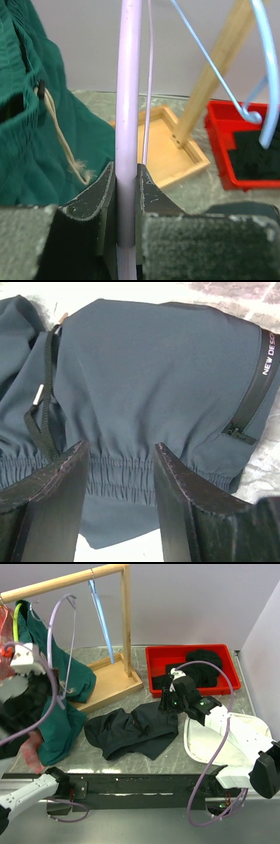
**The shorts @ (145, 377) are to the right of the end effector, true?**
Yes.

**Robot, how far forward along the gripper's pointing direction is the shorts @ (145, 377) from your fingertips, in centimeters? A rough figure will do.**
Close to 8 centimeters.

